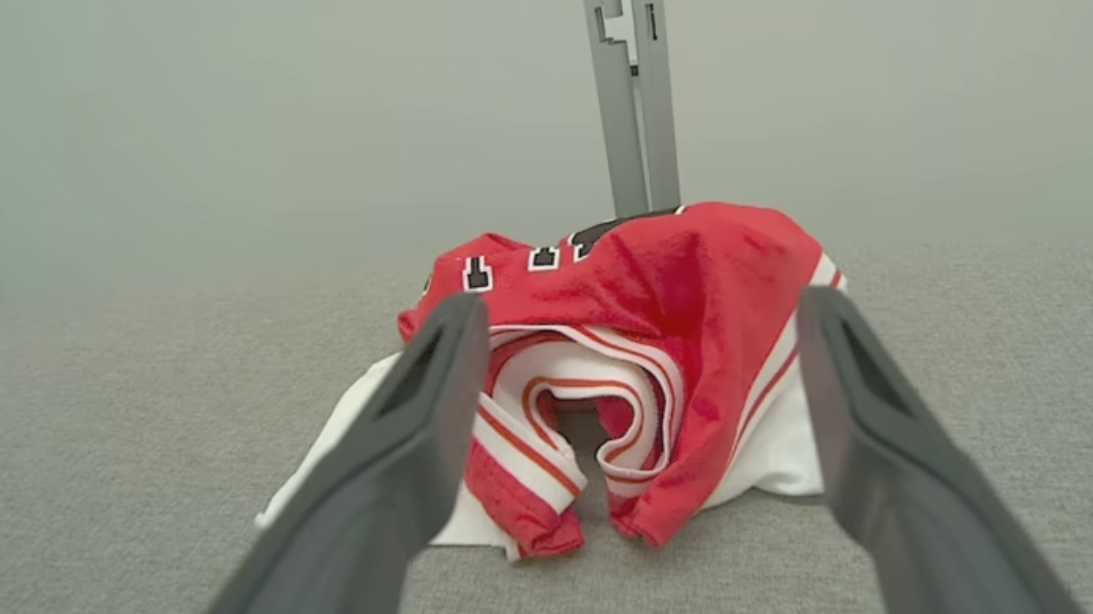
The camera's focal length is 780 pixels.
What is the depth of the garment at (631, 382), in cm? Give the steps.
Physical size ≈ 12.5 cm
Edge pixels: (609, 224), (655, 543)
Size in the image = sqrt((655 - 609)^2 + (543 - 224)^2) = 322 px
Depth = focal length * physical size / size in the image = 780 * 12.5 / 322 = 30.3 cm
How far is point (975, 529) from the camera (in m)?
0.070
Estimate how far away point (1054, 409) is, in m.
0.330
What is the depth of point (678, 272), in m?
0.308
